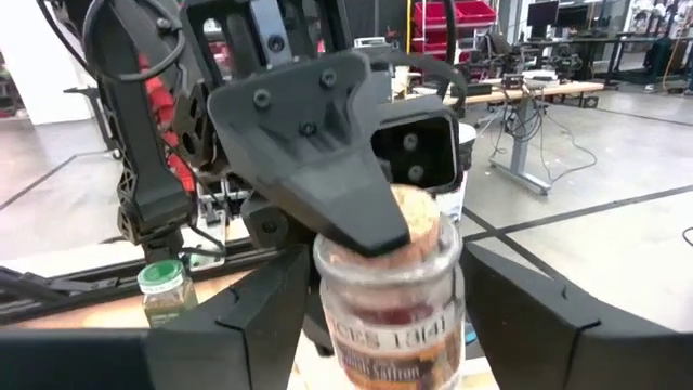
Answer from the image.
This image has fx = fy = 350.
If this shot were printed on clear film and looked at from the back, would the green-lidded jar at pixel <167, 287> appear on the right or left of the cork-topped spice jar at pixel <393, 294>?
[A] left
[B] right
[B]
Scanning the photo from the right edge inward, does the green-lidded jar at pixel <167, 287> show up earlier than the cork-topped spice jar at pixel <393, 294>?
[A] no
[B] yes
[A]
